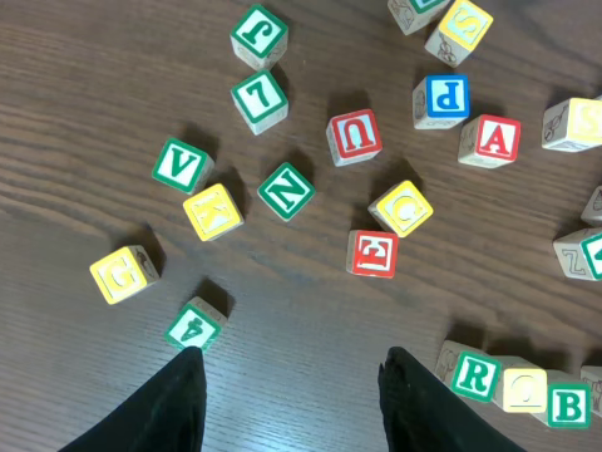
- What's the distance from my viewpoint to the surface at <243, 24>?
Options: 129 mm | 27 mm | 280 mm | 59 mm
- 280 mm
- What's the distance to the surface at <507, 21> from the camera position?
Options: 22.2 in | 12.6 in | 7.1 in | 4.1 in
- 12.6 in
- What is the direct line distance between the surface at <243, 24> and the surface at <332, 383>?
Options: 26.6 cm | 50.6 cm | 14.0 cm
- 26.6 cm
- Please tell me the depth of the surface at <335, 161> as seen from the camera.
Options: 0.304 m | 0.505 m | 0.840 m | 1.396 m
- 0.304 m
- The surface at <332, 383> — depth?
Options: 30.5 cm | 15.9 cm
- 30.5 cm
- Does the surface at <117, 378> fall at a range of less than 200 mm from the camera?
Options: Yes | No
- No
